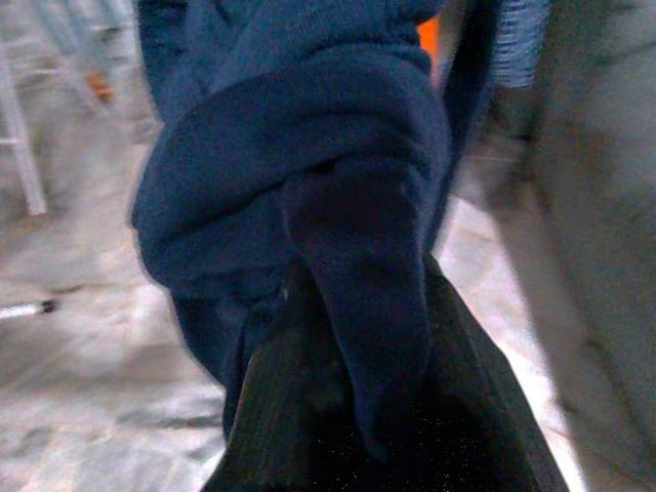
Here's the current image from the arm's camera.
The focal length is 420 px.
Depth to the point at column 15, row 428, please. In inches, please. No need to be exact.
About 30 inches.
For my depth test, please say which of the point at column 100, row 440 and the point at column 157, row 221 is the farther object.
The point at column 100, row 440.
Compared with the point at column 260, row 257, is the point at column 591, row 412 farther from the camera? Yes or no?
Yes.
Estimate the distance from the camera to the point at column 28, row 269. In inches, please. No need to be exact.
About 38 inches.
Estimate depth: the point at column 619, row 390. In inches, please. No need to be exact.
About 30 inches.
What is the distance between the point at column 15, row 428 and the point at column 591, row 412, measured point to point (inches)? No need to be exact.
About 43 inches.
